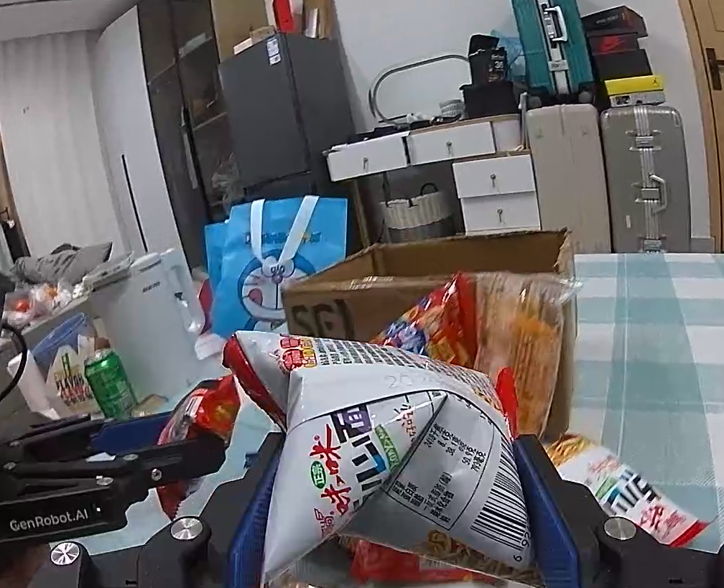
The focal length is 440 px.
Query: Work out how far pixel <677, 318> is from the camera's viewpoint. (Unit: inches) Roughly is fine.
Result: 15 inches
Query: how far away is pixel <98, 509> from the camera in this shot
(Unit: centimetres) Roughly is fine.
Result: 15 centimetres
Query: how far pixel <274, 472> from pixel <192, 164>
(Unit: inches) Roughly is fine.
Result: 132 inches
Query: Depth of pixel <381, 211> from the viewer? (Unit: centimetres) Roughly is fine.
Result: 251 centimetres
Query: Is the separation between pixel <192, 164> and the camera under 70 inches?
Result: no
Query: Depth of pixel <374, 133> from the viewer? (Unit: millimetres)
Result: 2256 millimetres
